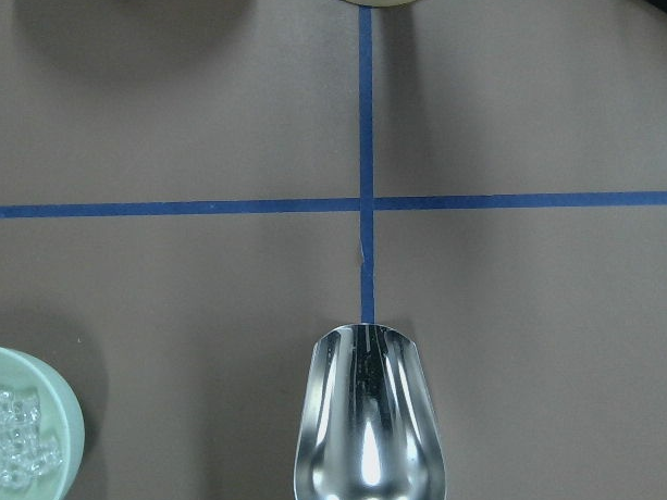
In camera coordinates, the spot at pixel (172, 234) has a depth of 15.2 inches.
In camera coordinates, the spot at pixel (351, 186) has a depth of 15.0 inches.
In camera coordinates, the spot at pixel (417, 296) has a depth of 14.6 inches.
